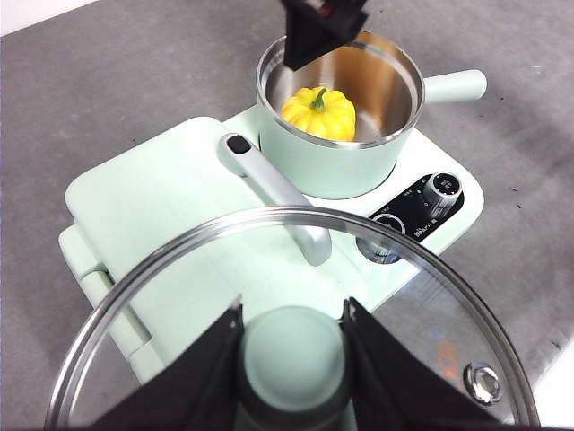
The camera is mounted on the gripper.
the knob @ [443, 189]_width: 1.3 inches
the knob @ [443, 189] distance from viewpoint: 16.1 inches
point-to-point distance the lid @ [244, 255]–the knob @ [443, 189]: 8.3 inches
